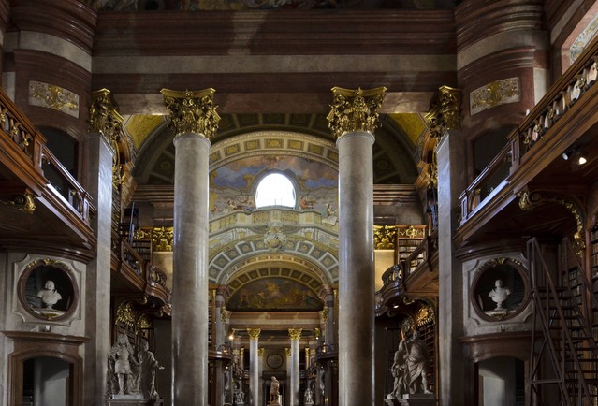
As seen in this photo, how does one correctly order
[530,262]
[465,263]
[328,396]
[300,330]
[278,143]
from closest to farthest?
[530,262] < [465,263] < [278,143] < [328,396] < [300,330]

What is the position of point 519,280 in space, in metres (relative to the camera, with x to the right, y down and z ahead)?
(4.14, 1.45, 17.41)

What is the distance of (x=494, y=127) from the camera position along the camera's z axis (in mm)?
17491

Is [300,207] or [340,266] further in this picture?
[300,207]

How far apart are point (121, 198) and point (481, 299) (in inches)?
466

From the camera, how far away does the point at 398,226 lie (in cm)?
2949

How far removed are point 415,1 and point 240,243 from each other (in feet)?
63.9

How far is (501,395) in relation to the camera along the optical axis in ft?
60.1

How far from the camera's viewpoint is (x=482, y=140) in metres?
18.5

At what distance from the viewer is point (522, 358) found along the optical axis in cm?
1584

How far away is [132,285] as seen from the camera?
22.6 metres

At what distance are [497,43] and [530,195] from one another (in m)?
6.33

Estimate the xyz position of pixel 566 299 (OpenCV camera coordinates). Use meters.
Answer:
(3.37, 1.22, 11.70)

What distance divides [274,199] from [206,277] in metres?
16.7

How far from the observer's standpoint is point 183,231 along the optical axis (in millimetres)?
18073

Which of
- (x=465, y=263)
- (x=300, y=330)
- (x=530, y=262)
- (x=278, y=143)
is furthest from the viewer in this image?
(x=300, y=330)

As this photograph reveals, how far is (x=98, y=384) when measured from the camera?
1762 cm

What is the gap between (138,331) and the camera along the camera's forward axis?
2675 centimetres

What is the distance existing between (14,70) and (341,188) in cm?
675

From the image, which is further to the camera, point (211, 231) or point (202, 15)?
point (211, 231)

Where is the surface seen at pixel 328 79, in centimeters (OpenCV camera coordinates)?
(59, -252, 1873)

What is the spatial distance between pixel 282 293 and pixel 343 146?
32752 mm
